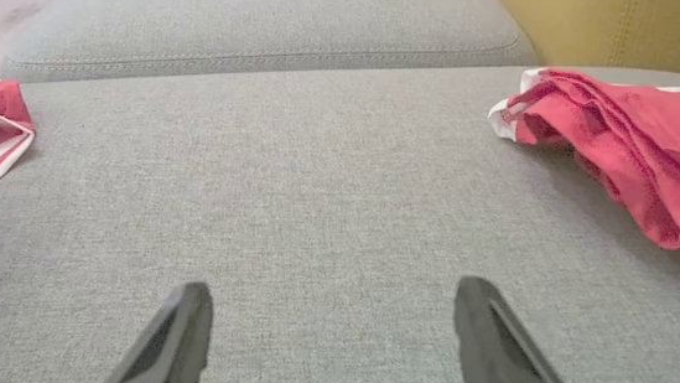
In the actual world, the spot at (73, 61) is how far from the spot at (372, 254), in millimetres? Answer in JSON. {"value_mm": 453}
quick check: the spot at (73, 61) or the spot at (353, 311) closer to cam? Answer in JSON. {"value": "spot at (353, 311)"}
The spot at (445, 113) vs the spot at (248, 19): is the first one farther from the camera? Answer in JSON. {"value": false}
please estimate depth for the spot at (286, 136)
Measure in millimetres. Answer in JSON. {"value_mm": 320}
